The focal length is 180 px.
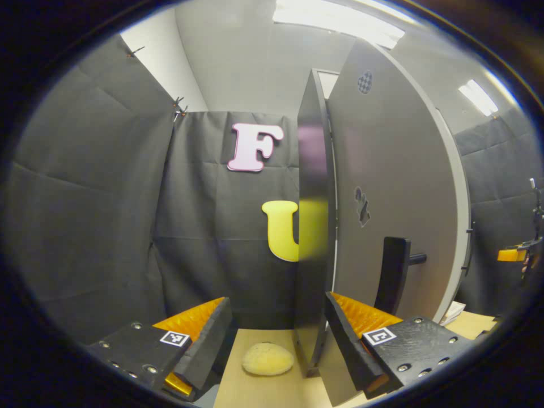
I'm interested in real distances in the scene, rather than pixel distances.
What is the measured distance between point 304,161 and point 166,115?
2.736 ft

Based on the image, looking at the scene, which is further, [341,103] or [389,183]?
[341,103]

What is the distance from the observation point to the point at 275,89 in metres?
1.954

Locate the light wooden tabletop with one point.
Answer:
(264, 391)

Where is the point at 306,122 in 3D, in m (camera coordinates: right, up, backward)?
(0.109, 0.297, -0.514)

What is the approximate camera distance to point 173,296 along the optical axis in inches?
25.04

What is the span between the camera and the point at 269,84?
6.110 ft

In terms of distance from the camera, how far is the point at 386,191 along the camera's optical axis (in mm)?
193

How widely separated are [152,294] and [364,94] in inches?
38.63

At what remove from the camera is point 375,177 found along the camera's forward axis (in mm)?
216

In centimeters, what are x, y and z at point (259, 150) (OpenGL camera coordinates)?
(-6.5, 32.2, -91.0)

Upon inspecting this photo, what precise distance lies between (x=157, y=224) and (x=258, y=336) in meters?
0.806

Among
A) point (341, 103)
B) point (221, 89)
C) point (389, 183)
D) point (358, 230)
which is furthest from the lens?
point (221, 89)

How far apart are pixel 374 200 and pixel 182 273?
807mm

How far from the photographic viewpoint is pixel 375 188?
8.64 inches

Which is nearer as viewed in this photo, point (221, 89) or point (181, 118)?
point (181, 118)

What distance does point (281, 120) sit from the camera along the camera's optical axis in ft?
3.232

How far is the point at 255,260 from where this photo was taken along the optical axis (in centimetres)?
78.0
